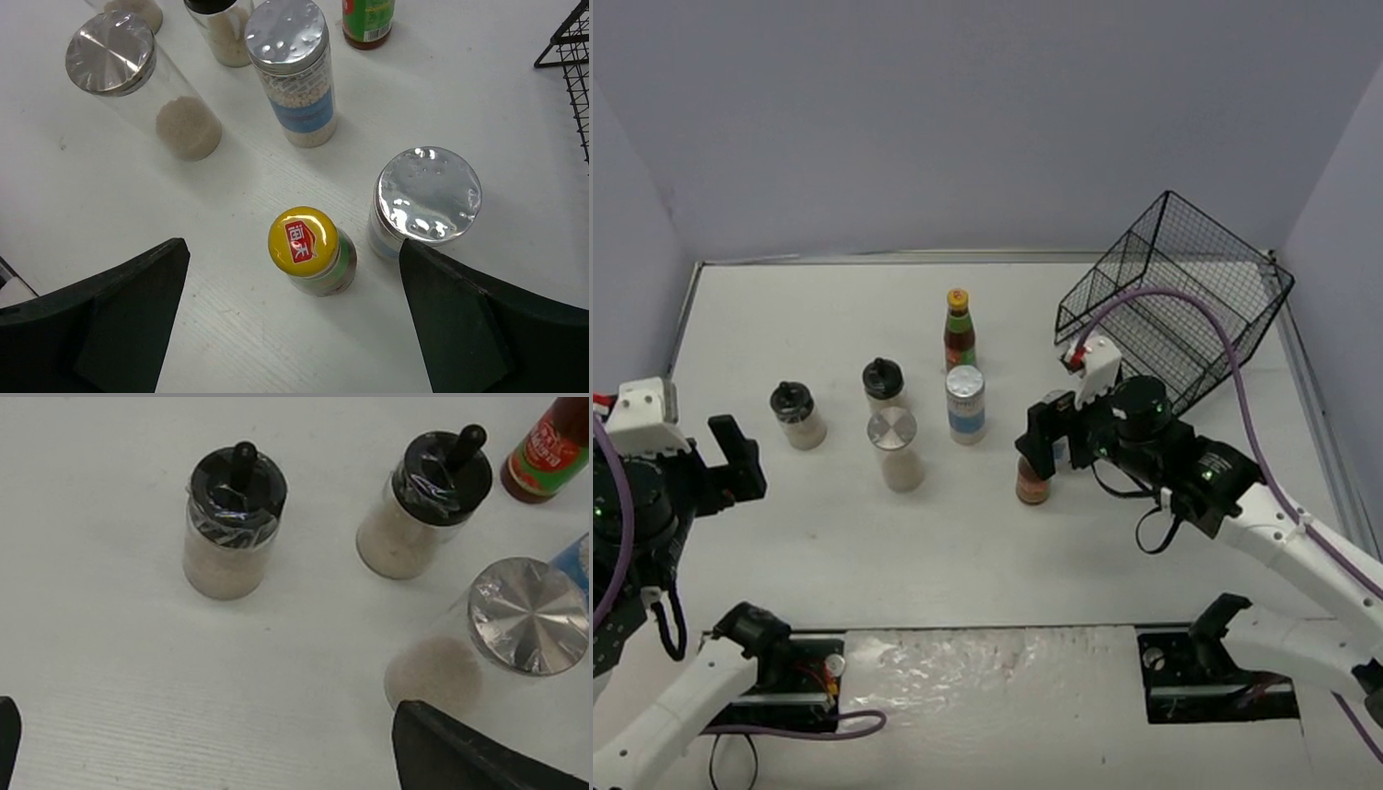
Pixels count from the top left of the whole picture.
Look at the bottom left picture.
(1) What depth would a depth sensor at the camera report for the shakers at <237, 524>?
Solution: Approx. 382 mm.
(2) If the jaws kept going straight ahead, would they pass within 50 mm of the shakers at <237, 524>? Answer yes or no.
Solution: No.
